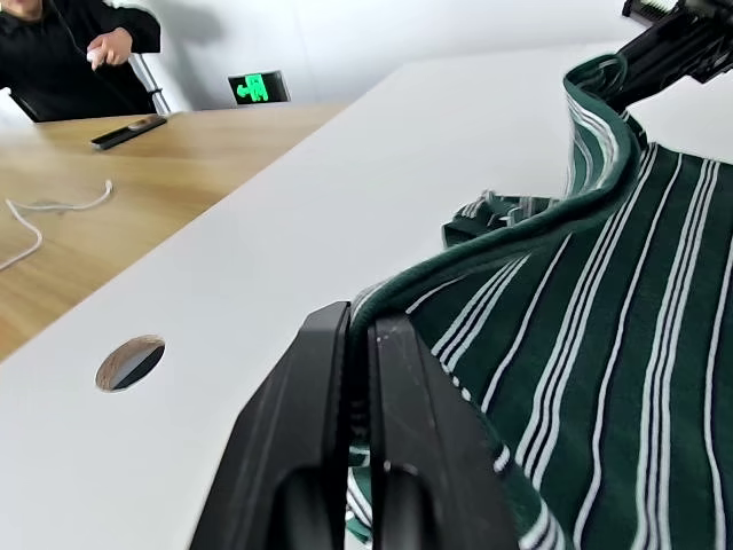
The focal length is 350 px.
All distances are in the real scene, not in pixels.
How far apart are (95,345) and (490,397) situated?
29.7cm

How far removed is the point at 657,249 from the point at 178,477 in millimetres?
323

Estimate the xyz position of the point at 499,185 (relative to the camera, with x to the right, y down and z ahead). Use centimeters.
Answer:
(12.6, -10.4, 33.2)

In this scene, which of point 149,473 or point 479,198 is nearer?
point 149,473

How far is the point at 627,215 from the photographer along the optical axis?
0.255 m

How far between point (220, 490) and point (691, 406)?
0.205 meters

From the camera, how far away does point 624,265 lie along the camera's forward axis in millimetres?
223

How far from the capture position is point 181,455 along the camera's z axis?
196mm

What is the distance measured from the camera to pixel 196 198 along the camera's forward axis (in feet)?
1.544

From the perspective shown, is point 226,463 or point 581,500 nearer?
point 226,463

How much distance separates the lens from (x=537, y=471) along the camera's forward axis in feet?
0.493

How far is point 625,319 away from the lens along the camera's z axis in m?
0.196

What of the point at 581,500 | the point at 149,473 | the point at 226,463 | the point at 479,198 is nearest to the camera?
the point at 226,463

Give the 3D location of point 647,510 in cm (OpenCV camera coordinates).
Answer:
(11.0, 8.6, 13.6)

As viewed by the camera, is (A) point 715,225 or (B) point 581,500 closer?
(B) point 581,500

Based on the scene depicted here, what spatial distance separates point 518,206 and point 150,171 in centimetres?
58.6

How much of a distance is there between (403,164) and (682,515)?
370mm

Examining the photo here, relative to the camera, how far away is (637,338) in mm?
186

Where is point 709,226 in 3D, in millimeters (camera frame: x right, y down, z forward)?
(237, -47, 239)

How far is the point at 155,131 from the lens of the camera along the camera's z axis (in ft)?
2.548

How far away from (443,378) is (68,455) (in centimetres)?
25.5

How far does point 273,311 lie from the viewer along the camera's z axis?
0.268 m

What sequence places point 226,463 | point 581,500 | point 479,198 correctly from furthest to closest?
point 479,198 > point 581,500 > point 226,463
